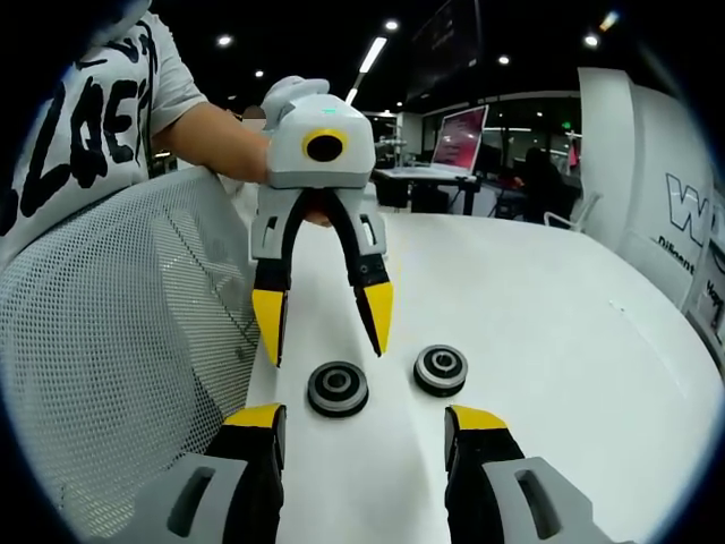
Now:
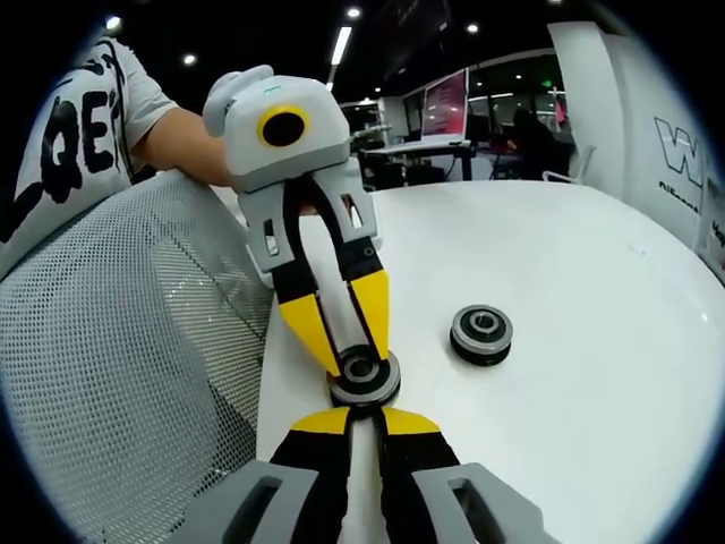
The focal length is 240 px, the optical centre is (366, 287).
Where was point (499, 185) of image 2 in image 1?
[496, 224]
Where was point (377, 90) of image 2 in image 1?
[399, 104]
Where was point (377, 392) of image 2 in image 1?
[345, 402]
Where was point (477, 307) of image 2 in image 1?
[440, 347]
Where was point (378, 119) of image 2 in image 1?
[394, 133]
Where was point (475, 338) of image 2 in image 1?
[433, 373]
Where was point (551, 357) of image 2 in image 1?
[502, 399]
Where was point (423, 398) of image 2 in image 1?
[382, 415]
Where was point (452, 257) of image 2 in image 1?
[433, 293]
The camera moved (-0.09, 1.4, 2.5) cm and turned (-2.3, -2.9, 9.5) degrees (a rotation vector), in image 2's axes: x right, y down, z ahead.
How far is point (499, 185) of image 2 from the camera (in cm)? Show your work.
Same point in image 1: (496, 224)
Lens distortion: too large to triangulate
Depth by eye ≈ 53.9 cm
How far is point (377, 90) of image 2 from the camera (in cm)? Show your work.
Same point in image 1: (399, 104)
Lens distortion: too large to triangulate
Depth by eye ≈ 327.1 cm
